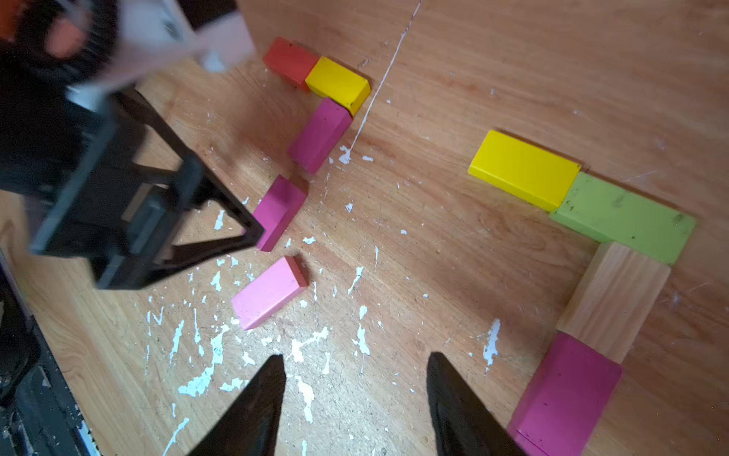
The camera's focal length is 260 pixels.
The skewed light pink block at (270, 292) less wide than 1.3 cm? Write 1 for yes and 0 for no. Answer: 0
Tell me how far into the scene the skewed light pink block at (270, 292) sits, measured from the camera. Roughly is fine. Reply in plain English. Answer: Along the camera's viewing axis, the skewed light pink block at (270, 292) is 8 in out.
